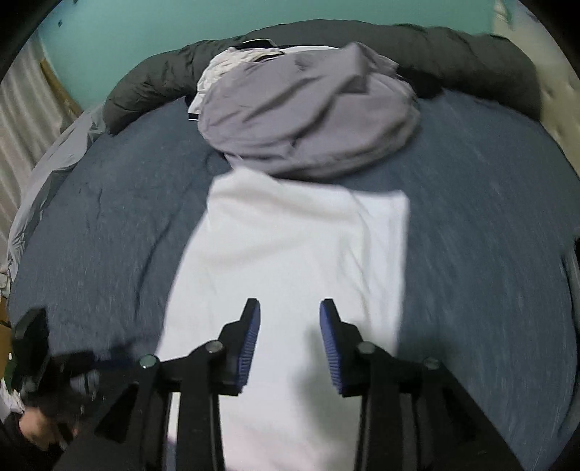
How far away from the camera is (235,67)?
39.1 cm

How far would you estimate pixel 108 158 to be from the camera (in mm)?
539

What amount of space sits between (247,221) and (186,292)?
0.110 meters

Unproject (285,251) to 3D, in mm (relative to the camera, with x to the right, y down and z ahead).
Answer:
(-4, 4, 232)

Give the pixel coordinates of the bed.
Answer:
(489,217)

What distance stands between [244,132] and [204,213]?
0.147m

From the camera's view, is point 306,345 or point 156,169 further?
point 156,169

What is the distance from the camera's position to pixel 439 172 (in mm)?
260

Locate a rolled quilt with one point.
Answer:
(453,47)

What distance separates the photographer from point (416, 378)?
0.200 ft

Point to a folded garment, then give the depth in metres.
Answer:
[290,261], 0.226 metres

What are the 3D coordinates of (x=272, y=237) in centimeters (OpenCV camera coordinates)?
(-1.8, -1.1, 24.2)

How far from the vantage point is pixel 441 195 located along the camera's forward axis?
9.50 inches

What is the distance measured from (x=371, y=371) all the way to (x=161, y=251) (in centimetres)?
30.6

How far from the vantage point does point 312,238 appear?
0.232 m

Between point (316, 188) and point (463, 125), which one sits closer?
point (316, 188)

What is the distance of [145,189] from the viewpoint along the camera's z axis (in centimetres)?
36.9

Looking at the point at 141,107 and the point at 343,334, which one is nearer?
the point at 343,334

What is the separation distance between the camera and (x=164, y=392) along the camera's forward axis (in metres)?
0.060

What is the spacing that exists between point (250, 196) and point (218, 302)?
0.419 feet
